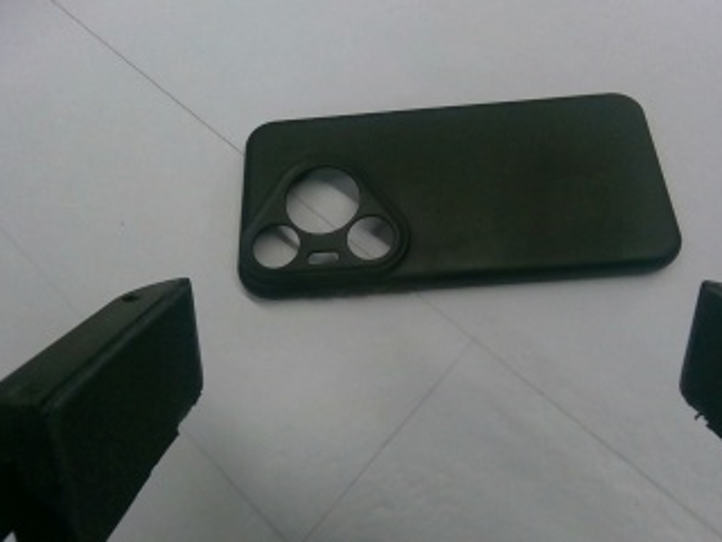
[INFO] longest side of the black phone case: 16.4 cm
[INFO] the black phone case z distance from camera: 19.0 cm
